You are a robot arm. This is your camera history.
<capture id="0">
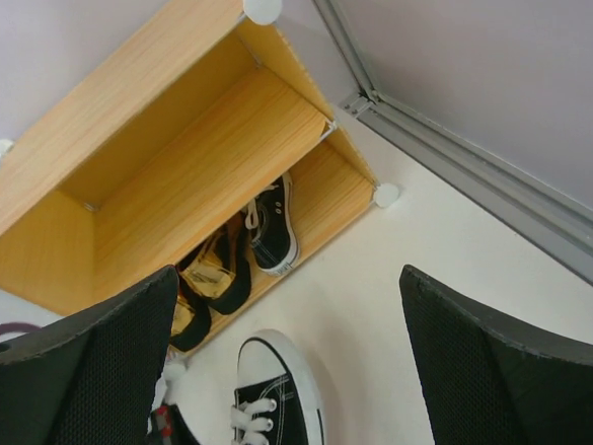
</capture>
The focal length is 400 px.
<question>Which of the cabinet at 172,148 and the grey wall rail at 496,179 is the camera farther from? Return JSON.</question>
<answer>{"answer": "cabinet"}</answer>
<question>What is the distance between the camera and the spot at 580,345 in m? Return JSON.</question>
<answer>{"answer_m": 0.077}</answer>
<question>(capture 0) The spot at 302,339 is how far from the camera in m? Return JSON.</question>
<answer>{"answer_m": 0.515}</answer>
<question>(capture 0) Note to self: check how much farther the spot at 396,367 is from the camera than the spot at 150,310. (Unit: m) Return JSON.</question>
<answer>{"answer_m": 0.313}</answer>
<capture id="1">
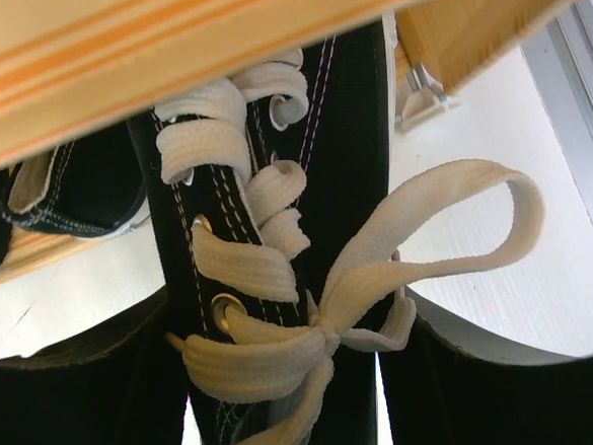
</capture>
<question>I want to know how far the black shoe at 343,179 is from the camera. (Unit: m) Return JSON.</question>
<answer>{"answer_m": 0.095}</answer>
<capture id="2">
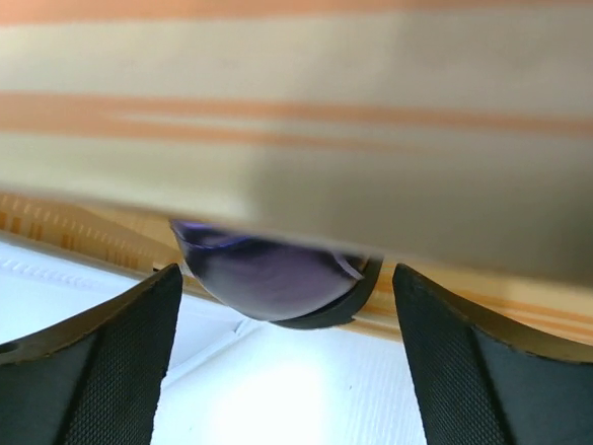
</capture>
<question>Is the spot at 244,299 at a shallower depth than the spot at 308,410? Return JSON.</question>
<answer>{"answer": true}</answer>
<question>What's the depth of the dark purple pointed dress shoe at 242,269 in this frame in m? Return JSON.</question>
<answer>{"answer_m": 0.129}</answer>
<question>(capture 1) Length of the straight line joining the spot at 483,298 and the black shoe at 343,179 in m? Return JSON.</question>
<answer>{"answer_m": 0.177}</answer>
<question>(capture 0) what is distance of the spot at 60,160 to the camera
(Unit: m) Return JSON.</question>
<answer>{"answer_m": 0.419}</answer>
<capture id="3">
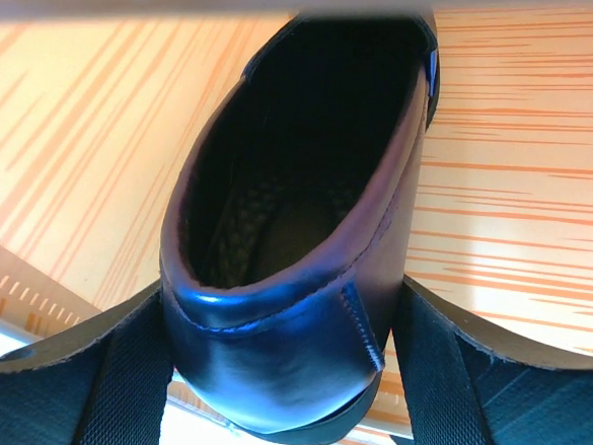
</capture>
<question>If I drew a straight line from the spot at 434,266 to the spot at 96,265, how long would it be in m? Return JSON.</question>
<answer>{"answer_m": 0.140}</answer>
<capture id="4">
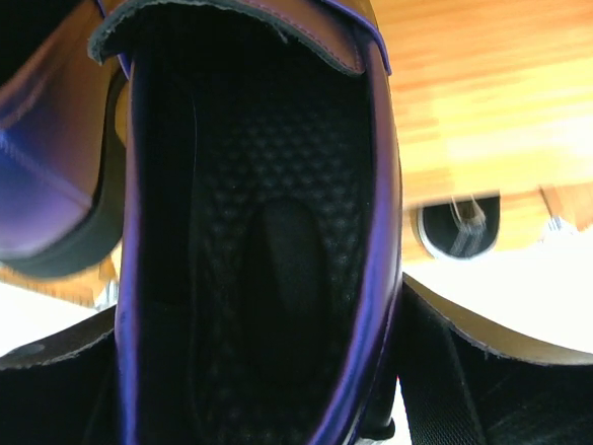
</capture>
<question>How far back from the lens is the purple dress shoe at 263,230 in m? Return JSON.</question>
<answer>{"answer_m": 0.131}</answer>
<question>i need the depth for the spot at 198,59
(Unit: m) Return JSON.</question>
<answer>{"answer_m": 0.130}</answer>
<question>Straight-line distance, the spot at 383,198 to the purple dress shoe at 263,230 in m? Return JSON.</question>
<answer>{"answer_m": 0.046}</answer>
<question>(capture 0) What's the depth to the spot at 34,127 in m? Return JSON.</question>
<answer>{"answer_m": 0.588}</answer>
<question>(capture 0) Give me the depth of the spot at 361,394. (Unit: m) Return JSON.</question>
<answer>{"answer_m": 0.436}</answer>
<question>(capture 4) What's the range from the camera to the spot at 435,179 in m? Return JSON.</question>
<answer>{"answer_m": 0.226}</answer>
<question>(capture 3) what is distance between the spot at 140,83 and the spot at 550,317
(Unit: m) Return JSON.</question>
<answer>{"answer_m": 0.185}</answer>
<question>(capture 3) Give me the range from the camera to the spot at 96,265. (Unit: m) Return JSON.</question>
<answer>{"answer_m": 0.138}</answer>
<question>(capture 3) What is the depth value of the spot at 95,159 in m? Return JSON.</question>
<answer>{"answer_m": 0.130}</answer>
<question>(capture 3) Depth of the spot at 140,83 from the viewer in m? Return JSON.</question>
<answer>{"answer_m": 0.145}</answer>
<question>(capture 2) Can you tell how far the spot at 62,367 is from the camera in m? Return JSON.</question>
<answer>{"answer_m": 0.072}</answer>
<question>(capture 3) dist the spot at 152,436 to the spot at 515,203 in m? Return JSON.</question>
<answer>{"answer_m": 0.184}</answer>
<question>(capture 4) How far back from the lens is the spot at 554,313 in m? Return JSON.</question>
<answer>{"answer_m": 0.335}</answer>
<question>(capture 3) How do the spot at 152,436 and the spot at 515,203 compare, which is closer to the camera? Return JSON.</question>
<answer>{"answer": "spot at 152,436"}</answer>
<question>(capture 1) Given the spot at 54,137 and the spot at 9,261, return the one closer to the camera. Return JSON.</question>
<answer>{"answer": "spot at 54,137"}</answer>
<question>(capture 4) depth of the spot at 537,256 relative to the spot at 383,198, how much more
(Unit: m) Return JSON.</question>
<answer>{"answer_m": 0.253}</answer>
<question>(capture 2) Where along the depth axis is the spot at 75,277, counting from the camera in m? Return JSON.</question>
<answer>{"answer_m": 0.150}</answer>
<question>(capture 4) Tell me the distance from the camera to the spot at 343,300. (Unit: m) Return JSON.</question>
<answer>{"answer_m": 0.121}</answer>
